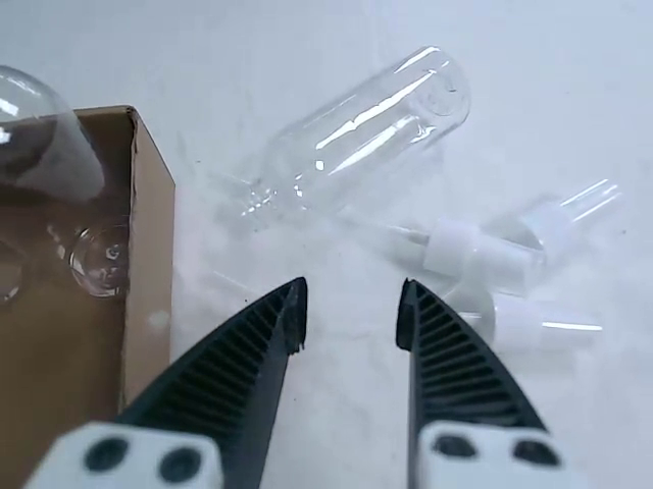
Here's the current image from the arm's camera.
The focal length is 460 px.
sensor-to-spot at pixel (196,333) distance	0.20m
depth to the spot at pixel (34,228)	0.21m
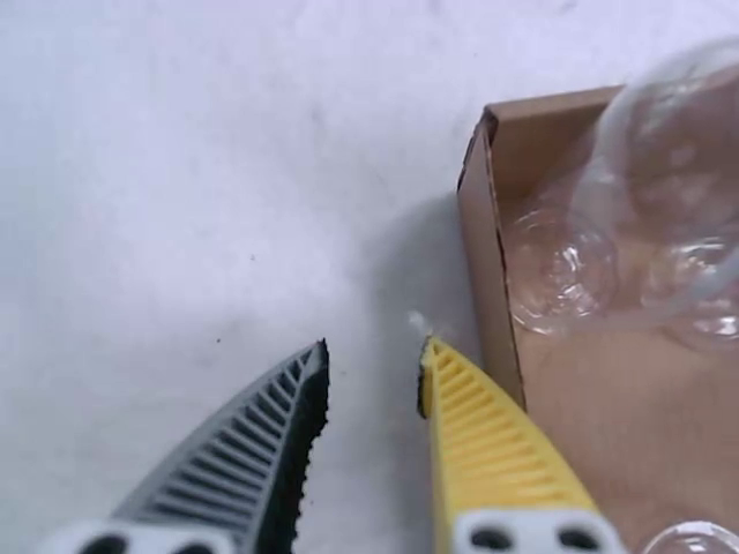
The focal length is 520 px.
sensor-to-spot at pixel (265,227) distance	0.16m
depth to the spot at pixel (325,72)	0.16m
